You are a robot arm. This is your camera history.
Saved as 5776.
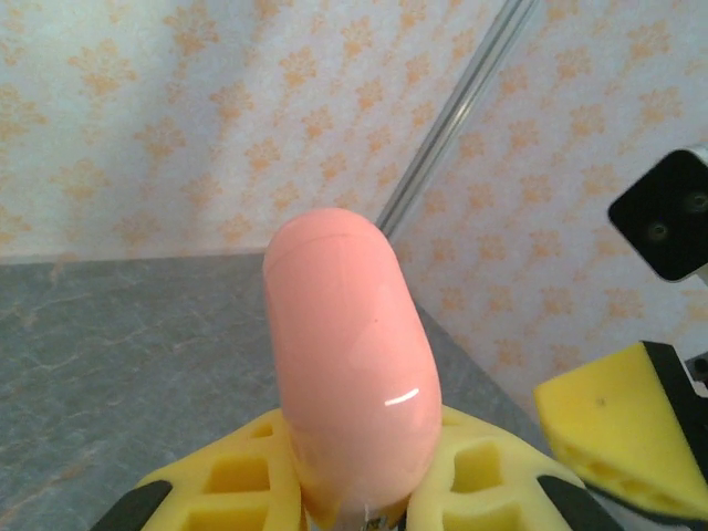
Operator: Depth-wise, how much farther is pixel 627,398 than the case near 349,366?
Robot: 3.7 inches.
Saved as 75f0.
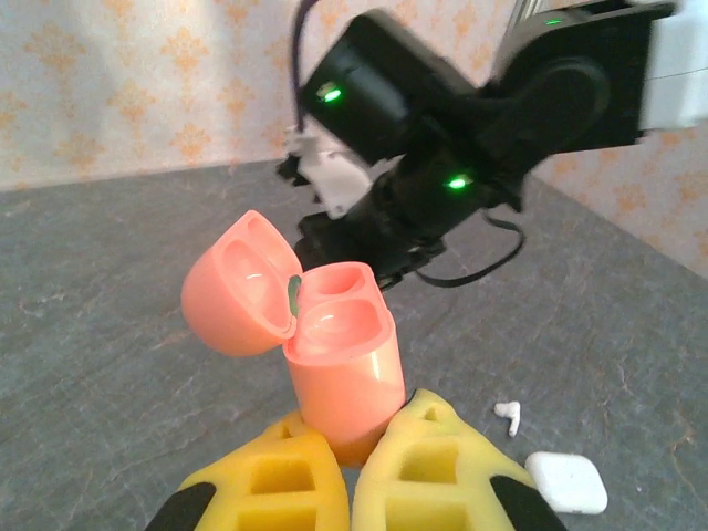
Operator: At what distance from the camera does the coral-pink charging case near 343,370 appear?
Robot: 2.9 inches.
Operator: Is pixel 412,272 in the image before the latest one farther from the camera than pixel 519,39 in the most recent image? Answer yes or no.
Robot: Yes.
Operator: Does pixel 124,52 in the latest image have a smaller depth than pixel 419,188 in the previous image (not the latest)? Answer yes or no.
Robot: Yes.
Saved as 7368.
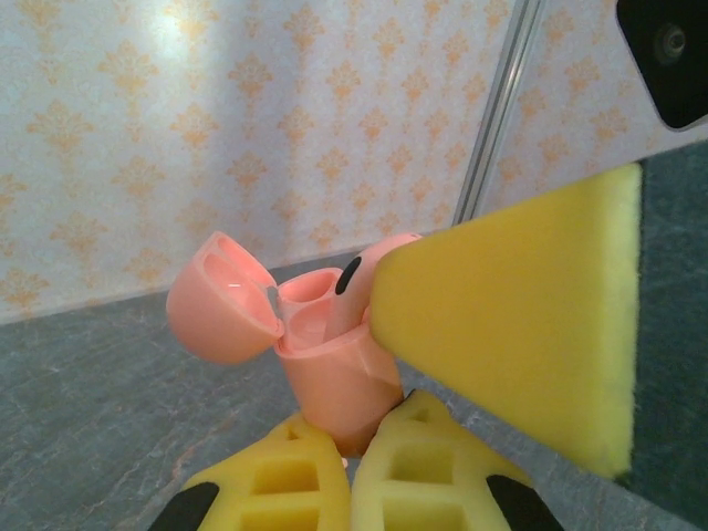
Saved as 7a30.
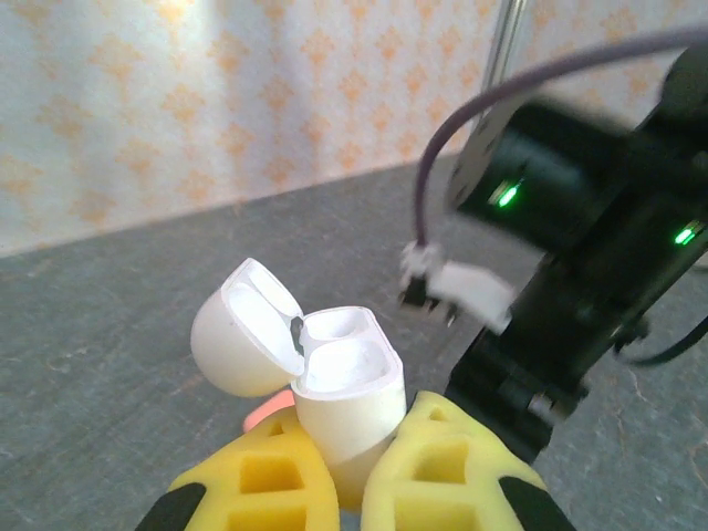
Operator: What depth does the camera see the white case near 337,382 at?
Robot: 3.1 inches.
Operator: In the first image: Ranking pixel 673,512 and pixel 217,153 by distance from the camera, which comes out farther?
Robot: Pixel 217,153.
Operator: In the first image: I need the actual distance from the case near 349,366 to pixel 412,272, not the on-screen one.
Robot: 33.0 inches.
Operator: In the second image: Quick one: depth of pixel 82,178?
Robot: 22.8 inches.
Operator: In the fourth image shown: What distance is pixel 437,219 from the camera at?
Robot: 28.0 inches.
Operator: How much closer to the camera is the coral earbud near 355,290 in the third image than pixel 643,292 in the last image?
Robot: 5.4 inches.
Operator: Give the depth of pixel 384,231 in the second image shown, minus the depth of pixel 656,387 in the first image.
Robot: 5.0 inches.
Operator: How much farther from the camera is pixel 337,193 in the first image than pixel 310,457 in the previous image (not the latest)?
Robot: 27.1 inches.
